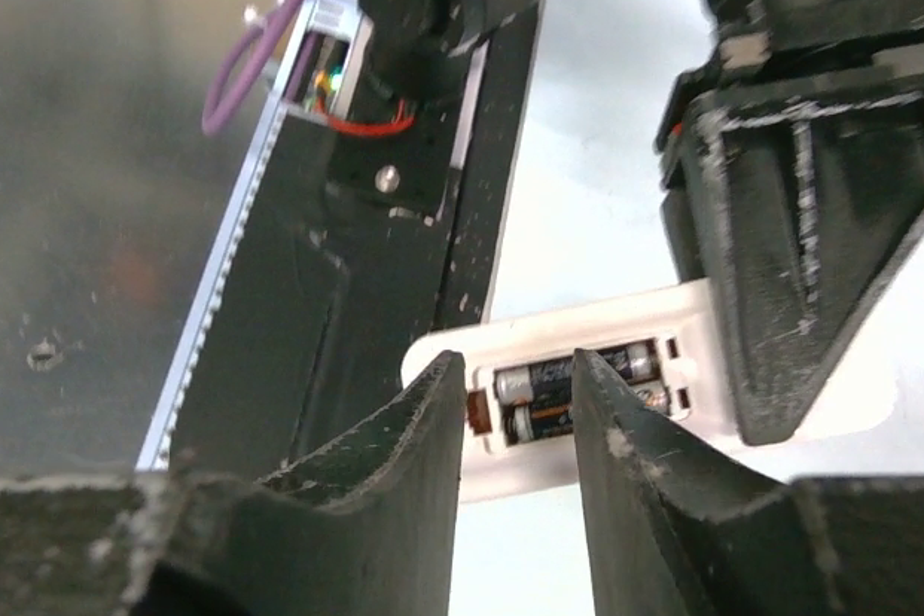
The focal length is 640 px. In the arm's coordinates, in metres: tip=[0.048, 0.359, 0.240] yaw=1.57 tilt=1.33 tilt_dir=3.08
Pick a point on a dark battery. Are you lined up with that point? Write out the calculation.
Dark battery: at (534, 384)
Spot straight below the gripper: (494, 390)
Offset right in the image ≈ 0.011 m
Offset up in the image ≈ 0.002 m
Image right, in the arm's axes = (cos(yaw), sin(yaw)) = (cos(1.57), sin(1.57)) = (0.001, 1.000)
Image up, in the arm's axes = (-sin(yaw), cos(yaw)) = (-1.000, 0.001)
Move = offset right * image right + offset up * image up = 0.011 * (0.001, 1.000) + 0.002 * (-1.000, 0.001) = (-0.002, 0.011) m
Goal = tip + move = (0.048, 0.359) + (-0.002, 0.011) = (0.046, 0.370) m
Length of the move = sqrt((-0.002)^2 + 0.011^2) = 0.011 m
Lined up (within 0.02 m)? 0.011 < 0.02, so yes
